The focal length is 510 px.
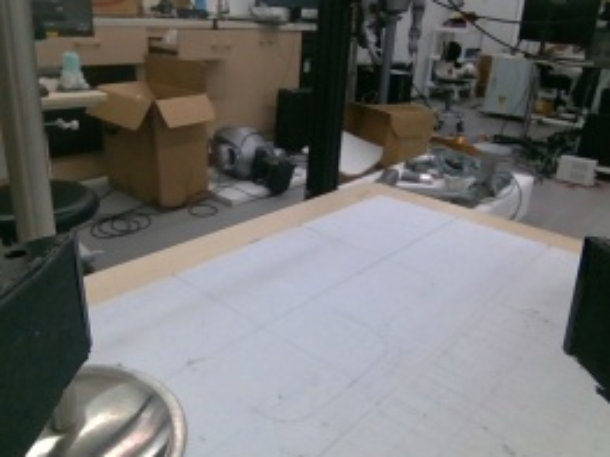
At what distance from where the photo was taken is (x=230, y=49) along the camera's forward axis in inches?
122.67

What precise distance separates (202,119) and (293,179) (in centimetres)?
71.6

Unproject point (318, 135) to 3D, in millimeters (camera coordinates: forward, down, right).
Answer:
(1636, -301, 43)

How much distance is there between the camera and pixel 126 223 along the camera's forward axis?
2.239m

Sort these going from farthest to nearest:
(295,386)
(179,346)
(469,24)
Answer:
(469,24) > (179,346) > (295,386)

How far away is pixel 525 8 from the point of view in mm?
3815

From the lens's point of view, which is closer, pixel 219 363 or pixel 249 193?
pixel 219 363

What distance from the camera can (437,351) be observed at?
43.2 cm

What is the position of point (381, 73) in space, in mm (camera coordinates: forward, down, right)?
(3661, -1122, 546)

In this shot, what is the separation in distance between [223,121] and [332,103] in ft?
5.817

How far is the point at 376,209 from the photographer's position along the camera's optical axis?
739 mm

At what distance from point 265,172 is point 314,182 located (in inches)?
42.03

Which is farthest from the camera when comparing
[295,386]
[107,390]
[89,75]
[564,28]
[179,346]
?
[564,28]

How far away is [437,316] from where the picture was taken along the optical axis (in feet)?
1.587

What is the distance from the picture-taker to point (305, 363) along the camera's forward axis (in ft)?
1.330

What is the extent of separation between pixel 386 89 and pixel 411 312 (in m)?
3.466

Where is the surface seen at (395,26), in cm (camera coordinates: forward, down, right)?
(359.2, -143.0, 63.5)

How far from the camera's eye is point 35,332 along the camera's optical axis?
0.234 ft

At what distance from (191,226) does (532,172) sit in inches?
90.12

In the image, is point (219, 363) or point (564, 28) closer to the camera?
point (219, 363)

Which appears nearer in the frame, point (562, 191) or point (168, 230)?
point (168, 230)

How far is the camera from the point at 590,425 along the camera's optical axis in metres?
0.365

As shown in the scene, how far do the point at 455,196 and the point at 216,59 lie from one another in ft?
5.626
